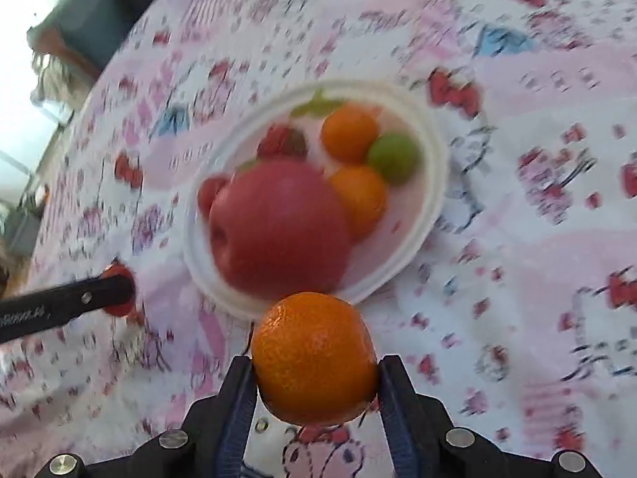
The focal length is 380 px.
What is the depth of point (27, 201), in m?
1.892
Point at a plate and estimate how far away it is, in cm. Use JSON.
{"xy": [402, 230], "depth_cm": 22.7}
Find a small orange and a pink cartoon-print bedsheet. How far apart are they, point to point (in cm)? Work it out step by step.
Small orange: pixel (312, 348), depth ≈ 10.9 cm
Pink cartoon-print bedsheet: pixel (616, 292), depth ≈ 15.0 cm
Gap across the image ≈ 15.4 cm
Depth gap = 15.0 - 10.9 = 4.1 cm
Straight-line distance = √(gap across the image² + depth gap²) = √(15.4² + 4.1²) = 15.9 cm
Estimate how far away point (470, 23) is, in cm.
25.1
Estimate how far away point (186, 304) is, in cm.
27.3
